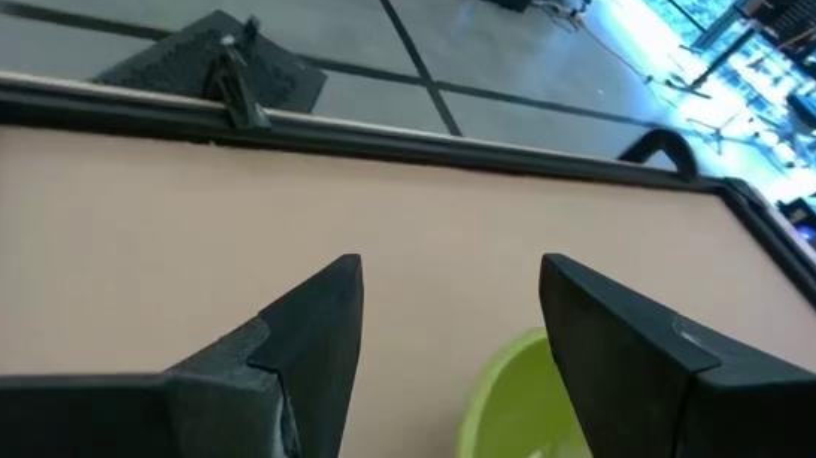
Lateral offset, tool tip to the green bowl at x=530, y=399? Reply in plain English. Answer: 54 mm right.
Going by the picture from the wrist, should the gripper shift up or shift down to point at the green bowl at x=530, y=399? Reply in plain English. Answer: Move down in the image.
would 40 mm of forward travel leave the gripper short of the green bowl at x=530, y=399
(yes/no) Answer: yes
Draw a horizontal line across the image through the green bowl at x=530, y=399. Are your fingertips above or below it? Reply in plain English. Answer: The fingertips appear above the green bowl at x=530, y=399 in the image.
